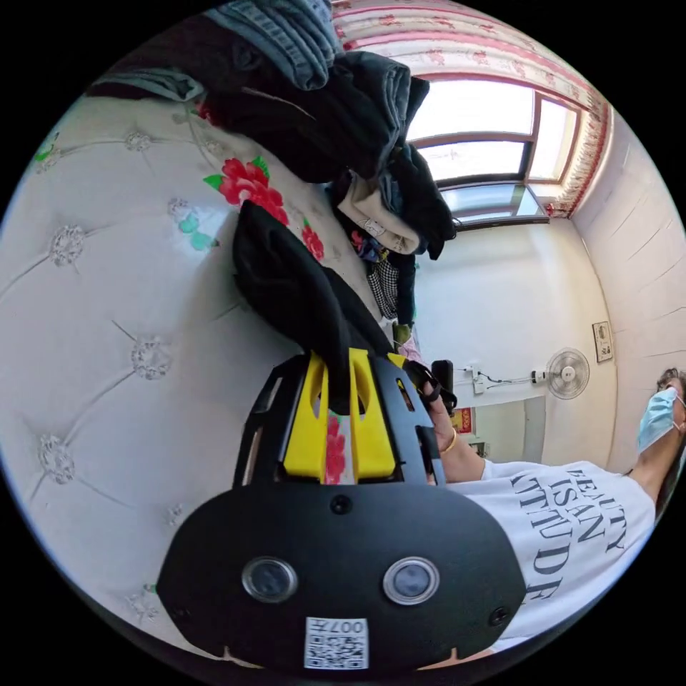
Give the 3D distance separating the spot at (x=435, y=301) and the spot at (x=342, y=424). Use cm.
216.1 cm
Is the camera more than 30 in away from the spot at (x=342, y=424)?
no
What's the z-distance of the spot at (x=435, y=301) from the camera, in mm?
2196 mm
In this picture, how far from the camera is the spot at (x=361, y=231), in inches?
28.1 in
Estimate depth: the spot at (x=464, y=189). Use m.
1.707 m
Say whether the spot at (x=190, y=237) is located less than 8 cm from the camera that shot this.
no
